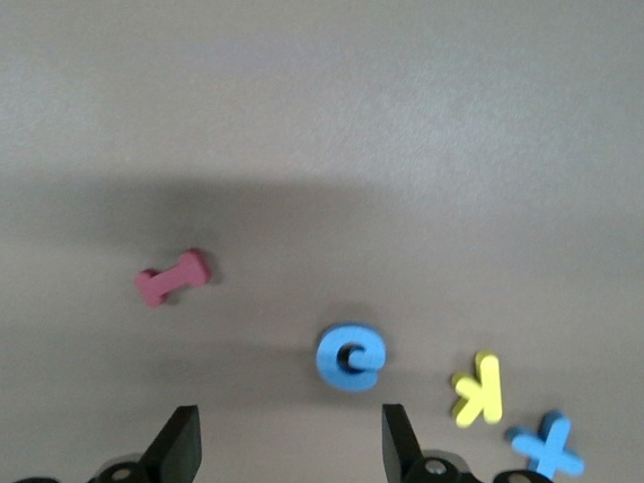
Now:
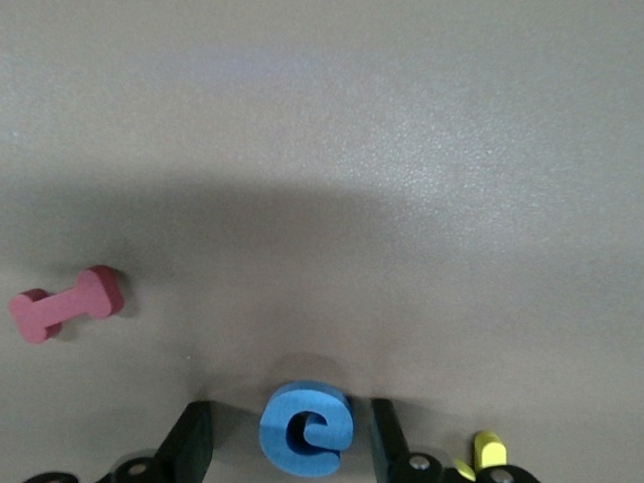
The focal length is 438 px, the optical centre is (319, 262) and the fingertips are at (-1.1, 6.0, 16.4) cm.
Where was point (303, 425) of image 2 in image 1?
[348, 353]
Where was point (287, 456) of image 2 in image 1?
[337, 376]
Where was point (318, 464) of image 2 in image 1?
[361, 380]
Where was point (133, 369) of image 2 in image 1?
[223, 322]
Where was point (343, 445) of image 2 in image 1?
[378, 365]
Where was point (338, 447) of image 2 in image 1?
[375, 367]
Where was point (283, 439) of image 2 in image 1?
[334, 364]
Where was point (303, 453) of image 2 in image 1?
[350, 373]
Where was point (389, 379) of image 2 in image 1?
[409, 316]
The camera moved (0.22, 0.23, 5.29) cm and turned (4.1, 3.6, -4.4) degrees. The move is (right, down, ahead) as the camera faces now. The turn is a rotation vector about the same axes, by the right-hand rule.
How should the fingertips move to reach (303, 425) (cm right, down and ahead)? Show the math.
Match in image 1: (348, 353)
Lens distortion: small
With the camera's turn undone = (348, 353) rotated by (-4.1, -3.6, 4.4) degrees = (312, 387)
Parallax in y = 387 - 425 = -38 px
Pixels from centre = 387 - 262 = 125 px
Depth = (focal length * move down - pixels from centre * move ahead) / parallax = (438 * 0.23 - 125 * 5.29) / (-38) = (100.74 - 661.25) / (-38) = -560.51 / (-38) = 14.8 cm
Right of the camera = (x - centre x) * depth / focal length = (303 - 319) * 14.8 / 438 = -0.5 cm
Down from the camera = (y - centre y) * depth / focal length = (425 - 262) * 14.8 / 438 = 5.5 cm
Offset = (right, down, depth) - fingertips = (-0.5, 5.5, 14.8) - (-1.1, 6.0, 16.4) = (0.6, -0.5, -1.6) cm
Would the fingertips close on that exact spot? yes
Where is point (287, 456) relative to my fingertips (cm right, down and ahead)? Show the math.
Match in image 1: (337, 376)
Lens distortion: small
With the camera's turn undone = (337, 376) rotated by (-4.1, -3.6, 4.4) degrees = (299, 410)
Parallax in y = 410 - 456 = -46 px
Pixels from centre = 410 - 262 = 148 px
Depth = (focal length * move down - pixels from centre * move ahead) / parallax = (438 * 0.23 - 148 * 5.29) / (-46) = (100.74 - 782.92) / (-46) = -682.18 / (-46) = 14.8 cm
Right of the camera = (x - centre x) * depth / focal length = (287 - 319) * 14.8 / 438 = -1.1 cm
Down from the camera = (y - centre y) * depth / focal length = (456 - 262) * 14.8 / 438 = 6.6 cm
Offset = (right, down, depth) - fingertips = (-1.1, 6.6, 14.8) - (-1.1, 6.0, 16.4) = (0.0, 0.6, -1.6) cm
Would the fingertips close on that exact spot? yes
